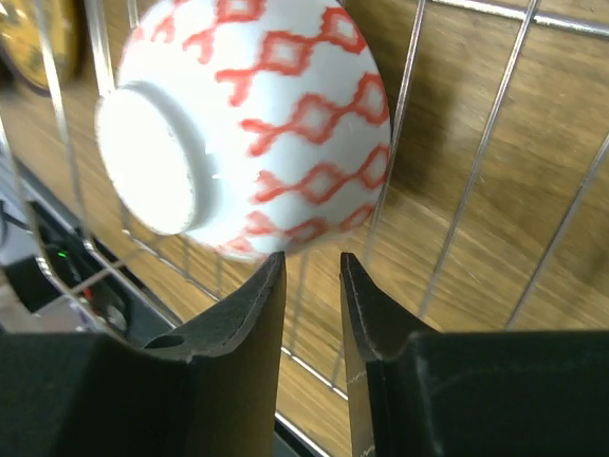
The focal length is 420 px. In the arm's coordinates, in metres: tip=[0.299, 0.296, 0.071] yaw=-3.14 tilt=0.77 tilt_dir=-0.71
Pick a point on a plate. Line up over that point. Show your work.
Plate: at (13, 20)
Where the gripper would land: (386, 213)
Offset right in the picture: about -0.336 m
Offset up in the picture: about 0.090 m
Picture right, in the arm's axes = (cos(yaw), sin(yaw)) = (cos(-3.14), sin(-3.14)) = (-1.000, -0.002)
Picture up, in the arm's axes = (-sin(yaw), cos(yaw)) = (0.002, -1.000)
Move = offset right * picture right + offset up * picture up = -0.336 * (-1.000, -0.002) + 0.090 * (0.002, -1.000) = (0.336, -0.089) m
Target = tip + move = (0.299, 0.296) + (0.336, -0.089) = (0.635, 0.207) m
Length of the move = sqrt(0.336^2 + (-0.089)^2) = 0.348 m
Lined up already (within 0.02 m)? 0.348 >= 0.02, so no
